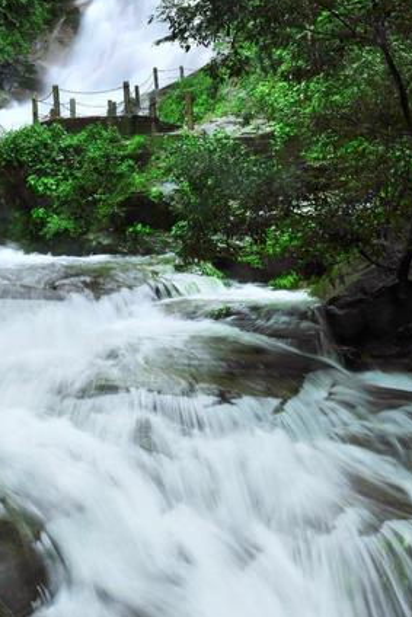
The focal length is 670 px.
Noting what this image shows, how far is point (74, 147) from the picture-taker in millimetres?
14726

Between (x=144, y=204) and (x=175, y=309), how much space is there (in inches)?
170

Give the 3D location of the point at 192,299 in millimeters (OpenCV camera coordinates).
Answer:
(-194, -170, 9681)

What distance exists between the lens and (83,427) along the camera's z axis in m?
5.68

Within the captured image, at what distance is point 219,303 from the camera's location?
911 cm

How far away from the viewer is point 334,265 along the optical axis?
28.8 feet

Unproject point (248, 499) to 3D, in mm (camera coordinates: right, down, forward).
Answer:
(294, 1333, 5096)

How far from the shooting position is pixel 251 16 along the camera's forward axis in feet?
19.7

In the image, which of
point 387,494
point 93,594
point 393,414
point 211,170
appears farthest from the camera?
point 211,170

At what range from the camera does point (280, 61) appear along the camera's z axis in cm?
717

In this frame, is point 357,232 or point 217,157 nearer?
point 357,232

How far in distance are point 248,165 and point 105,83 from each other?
19571mm

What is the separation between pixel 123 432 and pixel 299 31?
404cm

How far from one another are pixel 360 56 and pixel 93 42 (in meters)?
21.6

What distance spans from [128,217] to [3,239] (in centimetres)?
353

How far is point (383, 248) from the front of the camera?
22.6 feet

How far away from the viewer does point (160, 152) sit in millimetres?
13932

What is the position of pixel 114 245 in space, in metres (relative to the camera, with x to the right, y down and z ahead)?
(-1.81, -1.28, 13.11)

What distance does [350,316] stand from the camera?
761cm

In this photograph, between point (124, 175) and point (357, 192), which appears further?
point (124, 175)

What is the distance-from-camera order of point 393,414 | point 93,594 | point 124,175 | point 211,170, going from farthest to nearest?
point 124,175 > point 211,170 > point 393,414 > point 93,594

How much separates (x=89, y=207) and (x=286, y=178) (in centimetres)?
791

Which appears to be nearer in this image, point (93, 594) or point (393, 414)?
point (93, 594)
